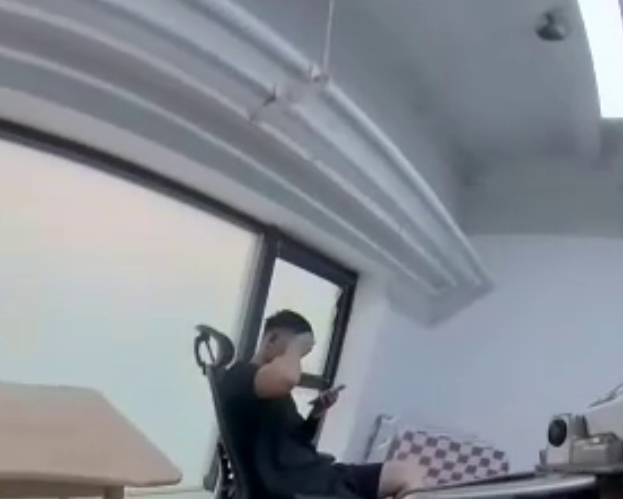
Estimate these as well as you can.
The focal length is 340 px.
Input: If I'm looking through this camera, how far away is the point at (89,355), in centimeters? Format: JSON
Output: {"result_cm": 129.1}
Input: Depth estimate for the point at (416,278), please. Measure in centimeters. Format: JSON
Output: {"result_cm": 281.2}
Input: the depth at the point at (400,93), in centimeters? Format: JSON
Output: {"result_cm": 263.4}
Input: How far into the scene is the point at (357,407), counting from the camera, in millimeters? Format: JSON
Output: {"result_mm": 2267}
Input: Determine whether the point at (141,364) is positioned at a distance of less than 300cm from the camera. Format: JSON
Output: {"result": true}
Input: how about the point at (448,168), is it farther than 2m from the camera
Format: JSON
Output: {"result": true}
